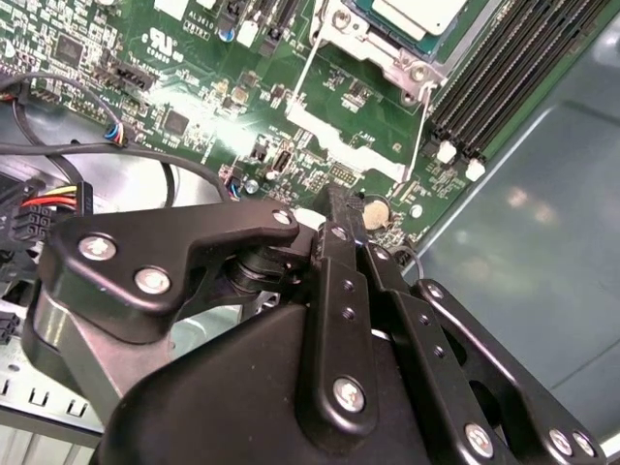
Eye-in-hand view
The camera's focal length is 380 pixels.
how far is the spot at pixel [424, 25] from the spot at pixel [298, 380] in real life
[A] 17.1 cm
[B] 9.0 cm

[A] 17.1 cm

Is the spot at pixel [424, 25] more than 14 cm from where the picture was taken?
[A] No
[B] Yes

[B] Yes

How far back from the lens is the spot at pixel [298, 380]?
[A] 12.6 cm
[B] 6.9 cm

[B] 6.9 cm

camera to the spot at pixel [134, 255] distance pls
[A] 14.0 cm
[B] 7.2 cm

[B] 7.2 cm

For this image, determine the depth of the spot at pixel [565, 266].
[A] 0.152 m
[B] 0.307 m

[A] 0.152 m

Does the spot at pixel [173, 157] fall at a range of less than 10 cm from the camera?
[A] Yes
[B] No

[B] No

